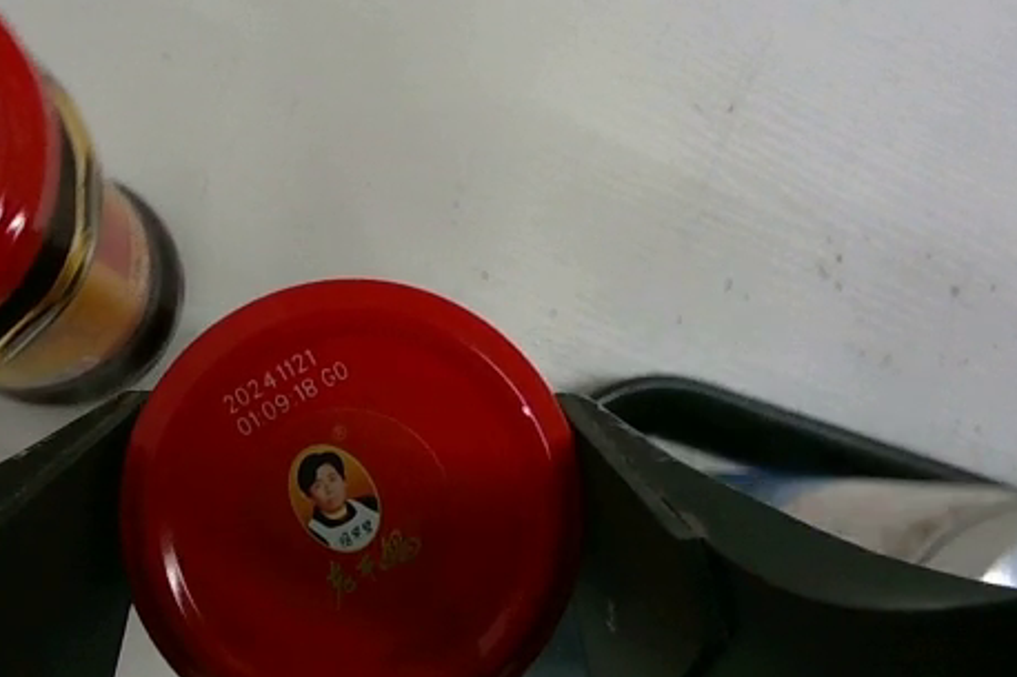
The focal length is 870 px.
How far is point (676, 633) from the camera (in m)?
0.089
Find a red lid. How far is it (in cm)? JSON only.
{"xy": [349, 500], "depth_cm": 12.0}
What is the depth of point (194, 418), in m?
0.120
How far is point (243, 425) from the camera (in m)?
0.120
